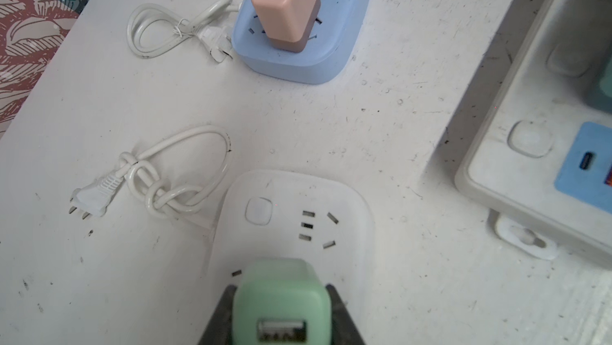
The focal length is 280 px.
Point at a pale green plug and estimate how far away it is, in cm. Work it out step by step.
Pixel: (281, 325)
Edge pixels: (232, 324), (331, 326)
Apparent size = sqrt((331 - 232)**2 + (326 - 324)**2) = 99 px
Actual size ~ 2.6 cm
Depth = focal length * actual size / apparent size = 280 * 2.6 / 99 = 7.4 cm
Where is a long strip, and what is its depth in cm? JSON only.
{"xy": [525, 154], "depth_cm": 13.0}
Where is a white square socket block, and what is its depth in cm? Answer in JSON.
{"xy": [295, 215], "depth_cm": 16.6}
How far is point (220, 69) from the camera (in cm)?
26.6
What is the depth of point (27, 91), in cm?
41.5
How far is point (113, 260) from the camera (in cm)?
24.9
